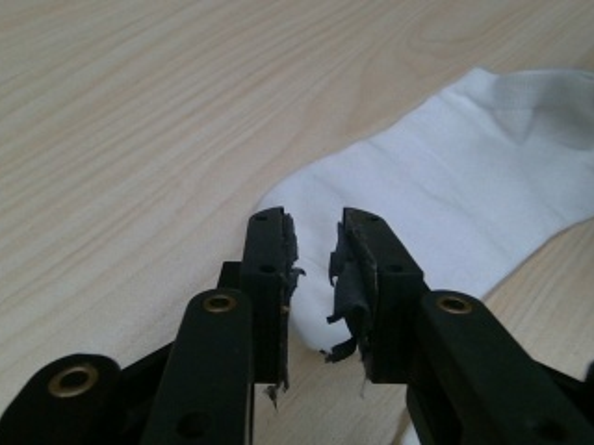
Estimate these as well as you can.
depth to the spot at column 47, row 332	13 cm
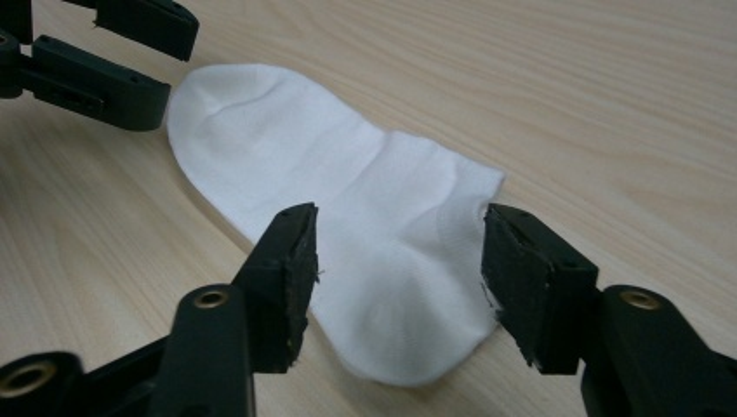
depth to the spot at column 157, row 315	15 cm
